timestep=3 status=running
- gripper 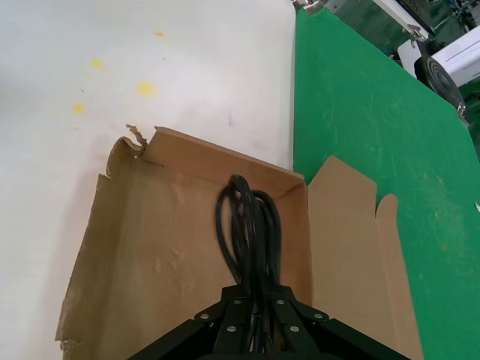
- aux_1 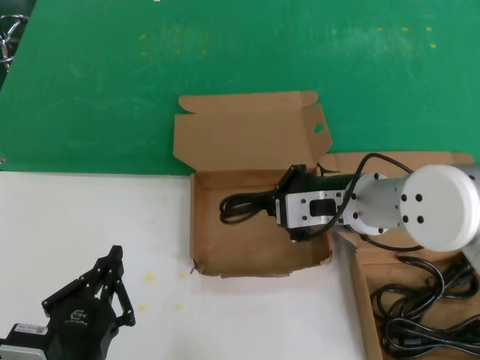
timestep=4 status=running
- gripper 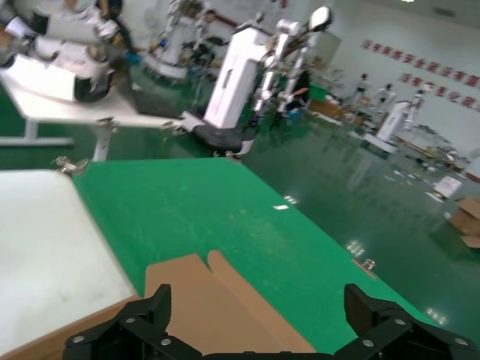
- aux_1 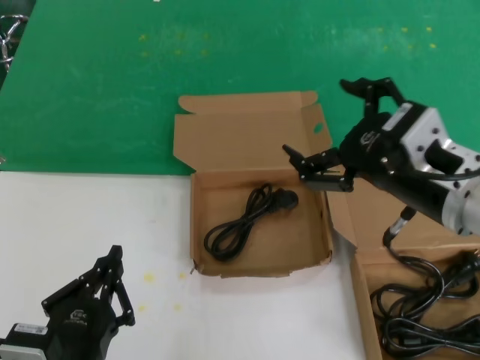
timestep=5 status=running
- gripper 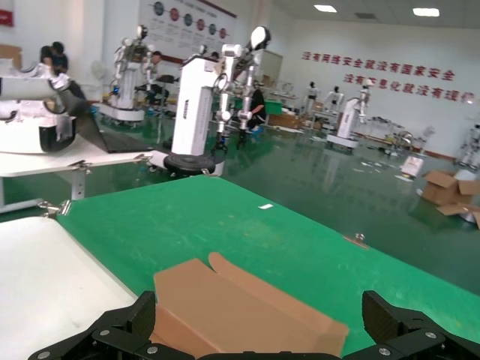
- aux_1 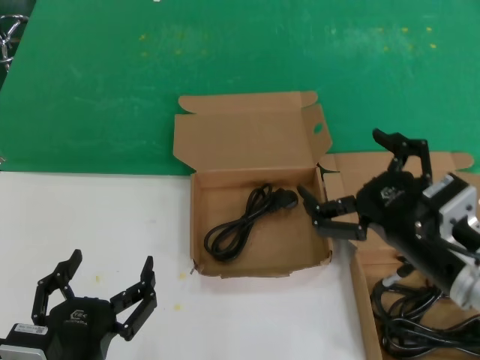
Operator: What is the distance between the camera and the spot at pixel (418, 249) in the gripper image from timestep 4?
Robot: 247.0 cm
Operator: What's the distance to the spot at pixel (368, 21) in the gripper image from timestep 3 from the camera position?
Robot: 100.2 cm
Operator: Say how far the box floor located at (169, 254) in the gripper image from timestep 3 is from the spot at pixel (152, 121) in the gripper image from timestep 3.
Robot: 14.4 cm
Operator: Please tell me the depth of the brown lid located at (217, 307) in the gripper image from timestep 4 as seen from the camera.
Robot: 51.0 cm
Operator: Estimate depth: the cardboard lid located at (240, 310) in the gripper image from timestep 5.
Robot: 50.0 cm
